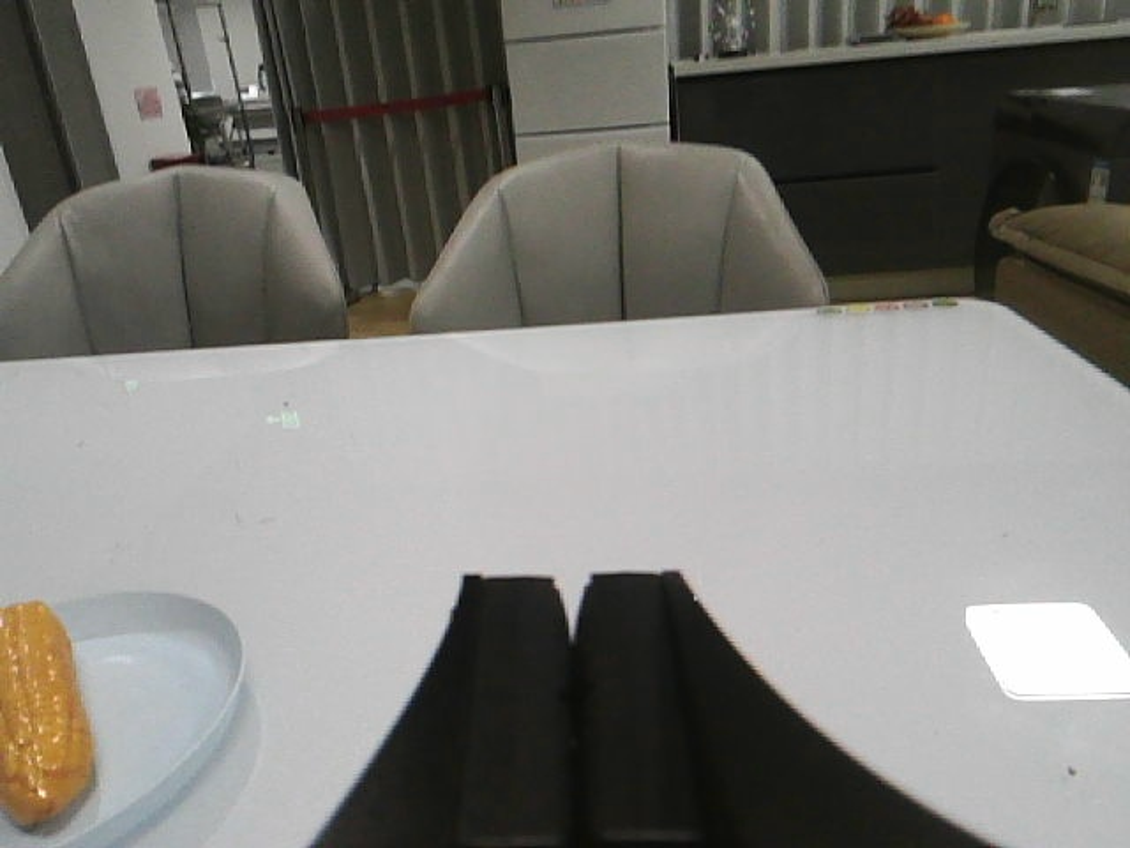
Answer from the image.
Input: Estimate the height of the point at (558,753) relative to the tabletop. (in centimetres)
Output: 20.0 cm.
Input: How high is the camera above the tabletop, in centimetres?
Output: 26.3 cm.
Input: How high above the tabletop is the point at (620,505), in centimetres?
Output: 0.0 cm.
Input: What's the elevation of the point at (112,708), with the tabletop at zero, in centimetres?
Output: 0.0 cm.
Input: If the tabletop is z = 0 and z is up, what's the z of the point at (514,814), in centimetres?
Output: 20.1 cm.
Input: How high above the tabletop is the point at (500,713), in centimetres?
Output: 20.1 cm.
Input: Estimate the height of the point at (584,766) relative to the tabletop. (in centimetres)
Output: 19.8 cm.
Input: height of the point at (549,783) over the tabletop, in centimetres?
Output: 20.0 cm.
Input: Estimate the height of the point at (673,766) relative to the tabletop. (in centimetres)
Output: 19.8 cm.
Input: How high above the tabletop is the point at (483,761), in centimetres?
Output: 20.1 cm.
